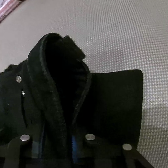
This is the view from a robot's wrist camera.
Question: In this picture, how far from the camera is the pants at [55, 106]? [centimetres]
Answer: About 9.2 centimetres.

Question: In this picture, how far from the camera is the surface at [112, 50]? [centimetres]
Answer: About 15.1 centimetres.

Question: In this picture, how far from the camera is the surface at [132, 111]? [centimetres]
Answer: About 10.2 centimetres.

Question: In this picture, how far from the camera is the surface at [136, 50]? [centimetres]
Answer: About 13.6 centimetres.

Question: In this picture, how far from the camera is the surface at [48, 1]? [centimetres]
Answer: About 25.9 centimetres.

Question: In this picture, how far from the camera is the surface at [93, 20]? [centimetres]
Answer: About 17.6 centimetres.

